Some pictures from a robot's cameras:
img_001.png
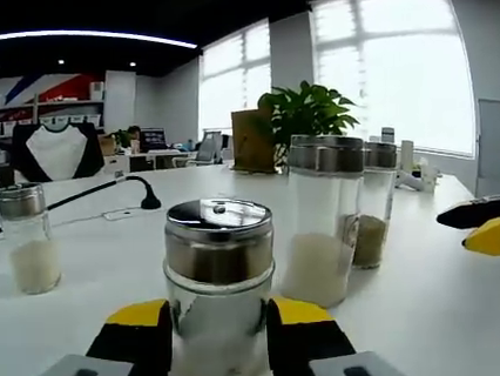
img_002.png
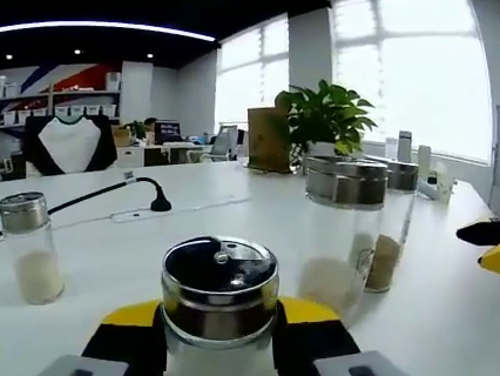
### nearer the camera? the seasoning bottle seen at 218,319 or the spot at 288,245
seasoning bottle seen at 218,319

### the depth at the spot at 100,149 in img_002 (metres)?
0.99

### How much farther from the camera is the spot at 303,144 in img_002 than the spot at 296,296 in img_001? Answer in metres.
0.70

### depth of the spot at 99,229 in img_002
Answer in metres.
0.30

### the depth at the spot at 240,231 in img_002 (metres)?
0.35

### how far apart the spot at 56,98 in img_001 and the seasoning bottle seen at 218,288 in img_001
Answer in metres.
5.43

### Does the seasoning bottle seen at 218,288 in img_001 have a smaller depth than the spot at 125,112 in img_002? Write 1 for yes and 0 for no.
1

